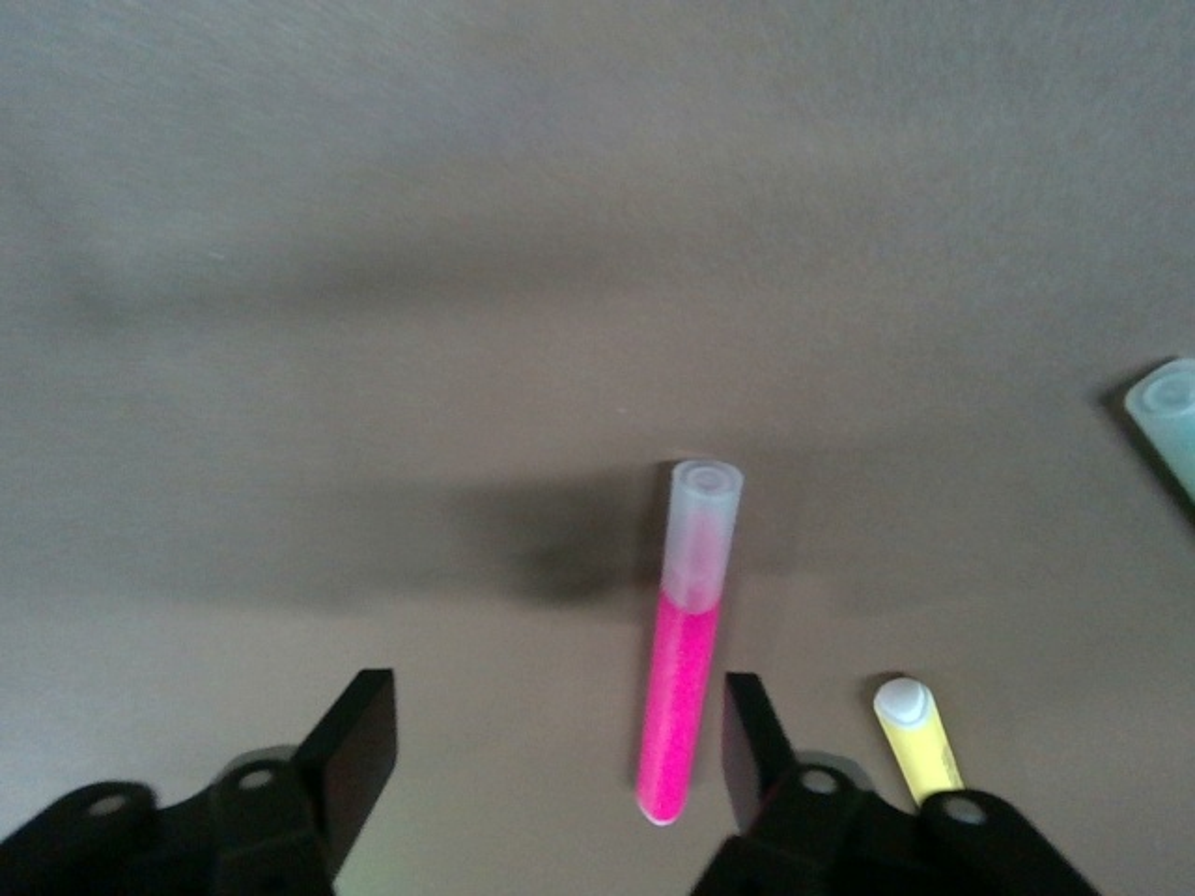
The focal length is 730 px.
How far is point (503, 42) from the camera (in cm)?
12.0
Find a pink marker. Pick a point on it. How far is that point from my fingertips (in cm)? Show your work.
Where the fingertips would meet: at (557, 729), depth ~ 16.4 cm
Pink marker: at (684, 652), depth ~ 18.8 cm
Ahead = object depth - fingertip depth = 18.8 - 16.4 = 2.4 cm
Right of the fingertips ~ 3.2 cm
Down from the fingertips ~ -1.1 cm
Distance = sqrt(ahead**2 + right**2 + down**2) = sqrt(2.4**2 + 3.2**2 + (-1.1)**2) = 4.1 cm
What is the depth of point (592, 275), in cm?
14.2
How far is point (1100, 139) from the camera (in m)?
0.124
